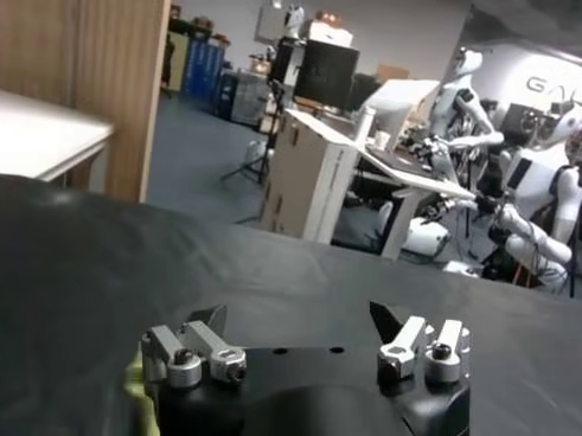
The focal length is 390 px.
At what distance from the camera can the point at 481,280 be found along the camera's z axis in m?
0.753

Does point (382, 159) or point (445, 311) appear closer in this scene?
point (445, 311)

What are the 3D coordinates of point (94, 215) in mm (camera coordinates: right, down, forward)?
(-288, -4, 563)

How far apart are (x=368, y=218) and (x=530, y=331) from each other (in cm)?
301.7

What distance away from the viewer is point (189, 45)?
21.028 feet

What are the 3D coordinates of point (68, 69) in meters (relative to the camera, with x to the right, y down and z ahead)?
(-0.743, -0.495, 1.277)

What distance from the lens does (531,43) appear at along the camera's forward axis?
5.576m

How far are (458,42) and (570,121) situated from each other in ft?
15.358

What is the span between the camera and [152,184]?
294.6 cm

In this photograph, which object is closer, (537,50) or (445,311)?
(445,311)

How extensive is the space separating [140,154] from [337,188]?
63.1cm

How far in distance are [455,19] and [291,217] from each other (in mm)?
5646

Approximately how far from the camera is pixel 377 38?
235.70 inches

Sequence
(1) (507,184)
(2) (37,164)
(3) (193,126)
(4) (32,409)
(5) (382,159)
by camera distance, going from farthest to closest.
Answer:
(3) (193,126) → (1) (507,184) → (5) (382,159) → (2) (37,164) → (4) (32,409)

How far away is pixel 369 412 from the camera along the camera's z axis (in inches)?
5.35

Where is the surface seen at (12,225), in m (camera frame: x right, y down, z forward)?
(-0.350, 0.010, 0.479)

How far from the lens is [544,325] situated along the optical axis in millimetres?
650

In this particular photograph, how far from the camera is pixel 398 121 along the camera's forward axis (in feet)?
8.135

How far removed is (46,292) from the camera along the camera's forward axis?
39.0cm

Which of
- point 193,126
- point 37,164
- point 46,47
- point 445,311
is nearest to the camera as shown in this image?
point 445,311

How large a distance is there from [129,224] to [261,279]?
21.3cm

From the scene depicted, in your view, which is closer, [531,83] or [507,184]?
[507,184]

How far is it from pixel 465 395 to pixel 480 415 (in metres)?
0.307
